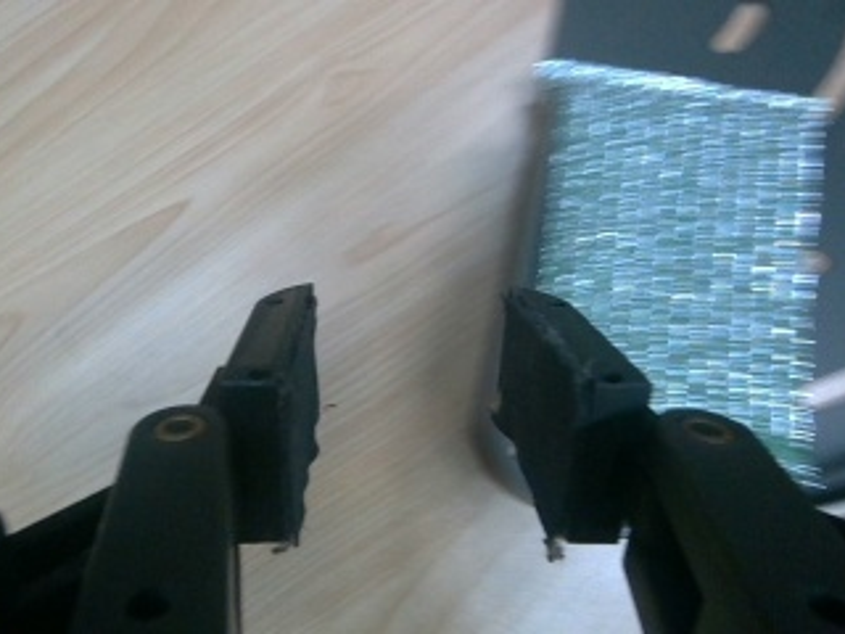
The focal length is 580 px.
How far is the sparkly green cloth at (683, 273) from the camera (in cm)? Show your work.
Physical size: about 9.2 cm
Edge pixels: (538, 270), (815, 276)
Apparent size = sqrt((815 - 538)^2 + (276 - 270)^2) = 277 px
Distance from the camera = focal length * physical size / apparent size = 580 * 9.2 / 277 = 19.3 cm
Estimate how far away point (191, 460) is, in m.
0.067
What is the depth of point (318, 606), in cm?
17.8
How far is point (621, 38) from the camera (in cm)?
21.1
